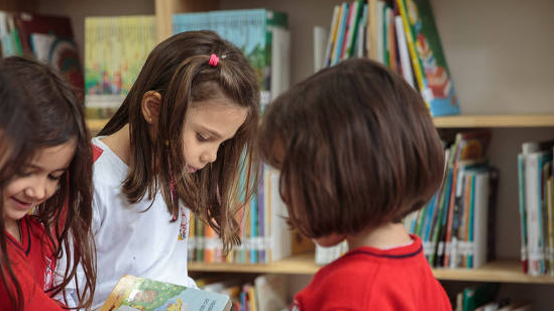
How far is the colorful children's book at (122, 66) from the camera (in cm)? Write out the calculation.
Edges: (105, 16), (105, 119)
Actual size: about 29.7 cm
Size in pixels = 119 - 16 = 103 px
Focal length: about 840 px
Depth = focal length * actual size / size in pixels = 840 * 29.7 / 103 = 242.2 cm
